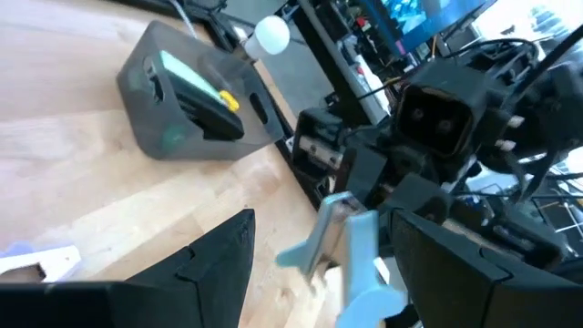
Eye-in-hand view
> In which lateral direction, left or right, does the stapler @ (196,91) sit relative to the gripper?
left
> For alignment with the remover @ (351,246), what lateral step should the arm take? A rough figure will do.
right by 1 cm
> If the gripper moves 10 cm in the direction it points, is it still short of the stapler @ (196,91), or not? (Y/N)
Y
